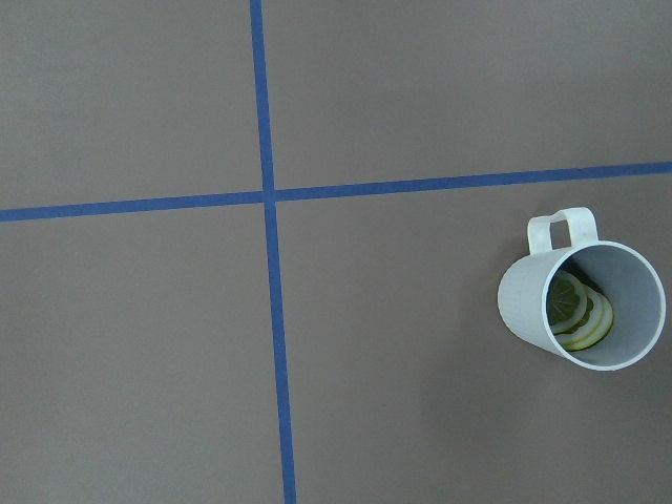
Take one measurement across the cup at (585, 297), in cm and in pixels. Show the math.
Real size ~ 8.4 cm
Endpoints: (558, 355), (612, 241)
Size in pixels = sqrt((612 - 558)**2 + (355 - 241)**2) = 126 px
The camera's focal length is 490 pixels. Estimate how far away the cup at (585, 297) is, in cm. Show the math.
Depth = focal length * real size / size in pixels = 490 * 8.4 / 126 = 32.7 cm
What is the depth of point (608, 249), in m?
0.330
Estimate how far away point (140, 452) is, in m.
0.401
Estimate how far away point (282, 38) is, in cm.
42.0
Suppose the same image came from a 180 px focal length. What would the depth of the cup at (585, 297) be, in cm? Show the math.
Depth = focal length * real size / size in pixels = 180 * 8.4 / 126 = 12.0 cm
